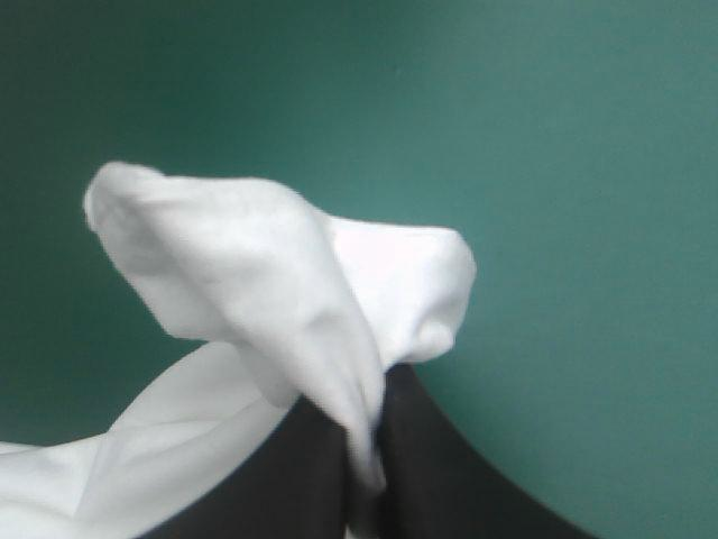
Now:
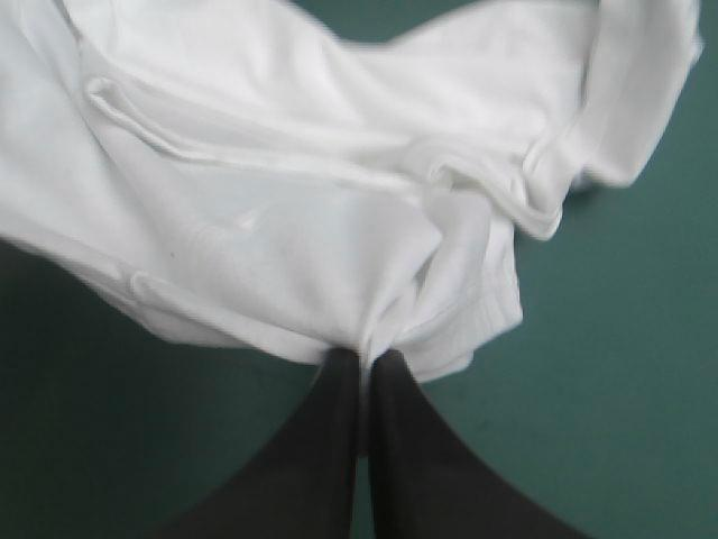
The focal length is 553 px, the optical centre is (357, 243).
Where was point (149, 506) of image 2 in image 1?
out of view
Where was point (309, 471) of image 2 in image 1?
on the gripper
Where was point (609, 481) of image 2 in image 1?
out of view
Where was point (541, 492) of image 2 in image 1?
out of view
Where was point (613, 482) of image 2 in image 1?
out of view
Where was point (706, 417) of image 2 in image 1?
out of view
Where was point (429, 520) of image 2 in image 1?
on the gripper
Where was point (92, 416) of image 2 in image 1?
out of view
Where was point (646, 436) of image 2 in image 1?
out of view
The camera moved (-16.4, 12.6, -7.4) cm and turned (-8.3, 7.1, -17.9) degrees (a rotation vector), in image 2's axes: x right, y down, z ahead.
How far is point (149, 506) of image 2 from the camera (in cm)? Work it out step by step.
Match in image 1: out of view, so can't triangulate
Depth ≈ 32.9 cm
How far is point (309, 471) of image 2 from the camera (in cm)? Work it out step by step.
Match in image 1: it moves with the camera, so can't triangulate
Depth ≈ 7.4 cm
